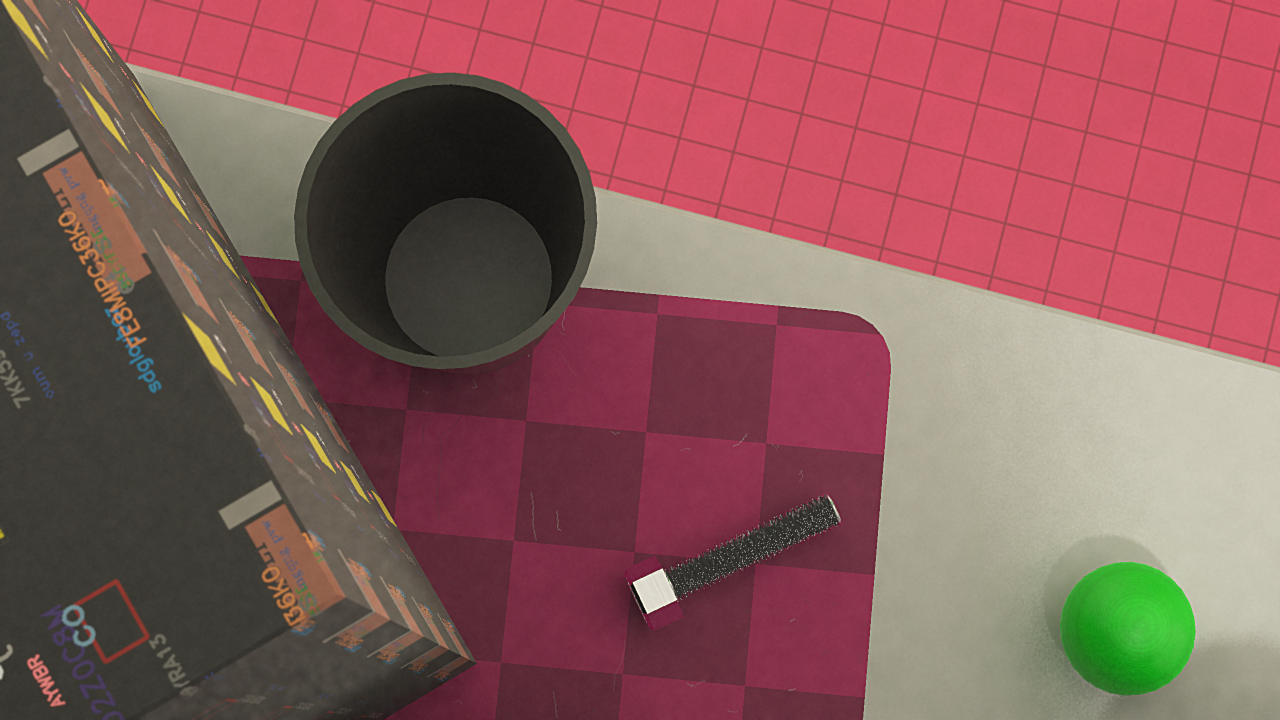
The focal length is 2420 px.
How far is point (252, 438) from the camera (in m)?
0.37
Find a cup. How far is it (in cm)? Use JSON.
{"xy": [446, 222], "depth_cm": 66.2}
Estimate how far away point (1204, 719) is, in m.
0.64
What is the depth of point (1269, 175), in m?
1.60
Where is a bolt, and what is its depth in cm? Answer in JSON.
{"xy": [735, 555], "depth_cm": 63.9}
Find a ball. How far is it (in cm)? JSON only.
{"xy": [1127, 628], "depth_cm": 61.4}
